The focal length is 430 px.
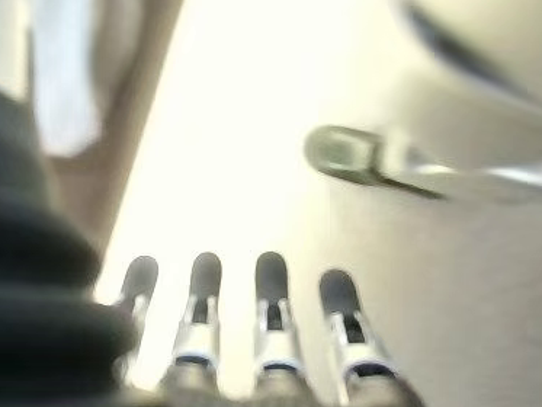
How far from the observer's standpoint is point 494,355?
57.2cm

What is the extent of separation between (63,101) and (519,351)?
0.58 metres

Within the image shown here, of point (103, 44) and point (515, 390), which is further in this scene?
point (515, 390)

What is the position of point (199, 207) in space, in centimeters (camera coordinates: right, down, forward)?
(-10.1, 0.3, 61.0)

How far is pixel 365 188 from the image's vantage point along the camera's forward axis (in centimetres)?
59.4

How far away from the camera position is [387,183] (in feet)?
1.92

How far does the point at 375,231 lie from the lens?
0.59 metres

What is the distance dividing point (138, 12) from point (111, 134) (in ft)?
0.40

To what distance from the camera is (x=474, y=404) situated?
57.5 cm

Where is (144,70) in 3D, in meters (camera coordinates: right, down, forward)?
(-0.134, -0.142, 0.453)

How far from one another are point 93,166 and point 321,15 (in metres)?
0.36

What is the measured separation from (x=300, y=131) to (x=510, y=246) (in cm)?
29.2

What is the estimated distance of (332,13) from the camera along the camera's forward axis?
0.59 meters

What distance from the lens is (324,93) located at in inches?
23.52

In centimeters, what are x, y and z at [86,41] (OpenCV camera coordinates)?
(-14.2, -12.6, 32.4)

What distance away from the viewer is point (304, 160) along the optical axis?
0.60 m

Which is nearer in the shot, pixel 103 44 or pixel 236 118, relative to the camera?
pixel 103 44

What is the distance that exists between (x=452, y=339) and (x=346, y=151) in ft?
0.89

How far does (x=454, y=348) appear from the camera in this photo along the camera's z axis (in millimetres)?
579

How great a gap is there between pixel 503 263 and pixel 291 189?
0.27 meters
